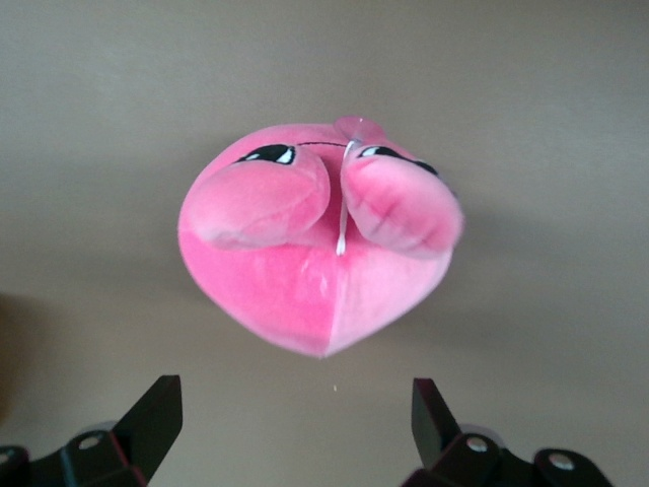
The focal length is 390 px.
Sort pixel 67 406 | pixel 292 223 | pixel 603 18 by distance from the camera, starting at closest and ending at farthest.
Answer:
pixel 292 223 < pixel 603 18 < pixel 67 406

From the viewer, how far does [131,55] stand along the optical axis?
12.17 inches

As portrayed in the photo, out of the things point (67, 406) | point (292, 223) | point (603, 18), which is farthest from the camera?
point (67, 406)

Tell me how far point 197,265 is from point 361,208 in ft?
0.448

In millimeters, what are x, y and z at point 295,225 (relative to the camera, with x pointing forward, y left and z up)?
(154, 12, 8)

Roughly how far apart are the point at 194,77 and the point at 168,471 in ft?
1.255

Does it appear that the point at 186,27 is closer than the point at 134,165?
Yes

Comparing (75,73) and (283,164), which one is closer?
(283,164)

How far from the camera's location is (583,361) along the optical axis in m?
0.369

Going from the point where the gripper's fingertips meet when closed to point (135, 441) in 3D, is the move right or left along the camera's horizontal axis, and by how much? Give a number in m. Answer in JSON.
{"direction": "left", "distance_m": 0.045}

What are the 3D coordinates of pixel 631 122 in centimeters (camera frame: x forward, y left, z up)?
(31.8, -24.9, 10.0)

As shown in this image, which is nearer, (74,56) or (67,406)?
(74,56)

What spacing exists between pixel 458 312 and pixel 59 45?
0.402 meters

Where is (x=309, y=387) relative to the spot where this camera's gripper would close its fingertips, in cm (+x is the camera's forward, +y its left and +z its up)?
(21.3, 0.6, -7.7)

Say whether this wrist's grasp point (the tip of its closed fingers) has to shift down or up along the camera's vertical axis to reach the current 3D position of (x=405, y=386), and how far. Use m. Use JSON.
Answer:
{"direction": "down", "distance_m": 0.076}

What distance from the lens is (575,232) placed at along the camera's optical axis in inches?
13.37

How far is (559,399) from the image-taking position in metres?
0.378

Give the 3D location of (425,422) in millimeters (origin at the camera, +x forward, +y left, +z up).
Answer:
(128, -32, -58)

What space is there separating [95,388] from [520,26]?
49.3 centimetres

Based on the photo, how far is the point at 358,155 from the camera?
16.4 centimetres

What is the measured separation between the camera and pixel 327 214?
0.187 metres

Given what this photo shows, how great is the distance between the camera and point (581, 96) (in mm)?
314

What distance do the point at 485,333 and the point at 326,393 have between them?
0.527ft

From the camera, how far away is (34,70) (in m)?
0.312

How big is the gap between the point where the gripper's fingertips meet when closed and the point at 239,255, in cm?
8.0

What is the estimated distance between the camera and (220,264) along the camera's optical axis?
22.5 cm

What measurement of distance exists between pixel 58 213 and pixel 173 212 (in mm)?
102
